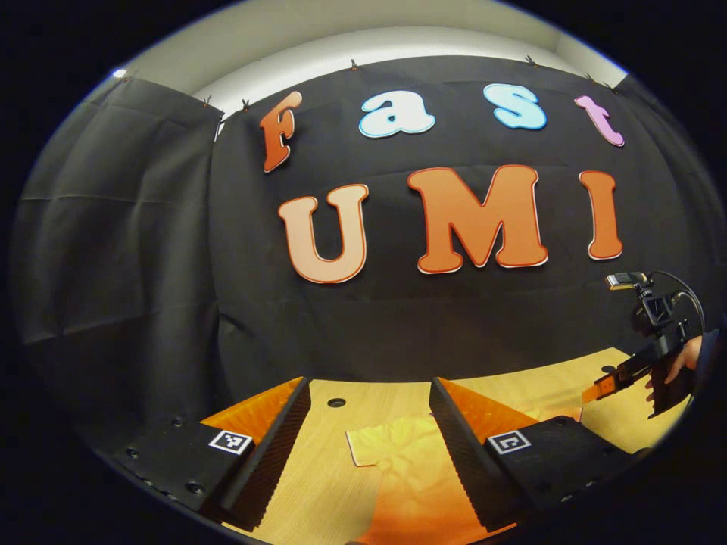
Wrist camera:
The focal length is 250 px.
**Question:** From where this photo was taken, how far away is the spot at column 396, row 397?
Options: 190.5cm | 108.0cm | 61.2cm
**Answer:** 61.2cm

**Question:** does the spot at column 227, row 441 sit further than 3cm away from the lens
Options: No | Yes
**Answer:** Yes

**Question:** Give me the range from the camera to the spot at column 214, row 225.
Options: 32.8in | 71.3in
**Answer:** 32.8in

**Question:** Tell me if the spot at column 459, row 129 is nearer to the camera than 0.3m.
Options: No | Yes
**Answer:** No

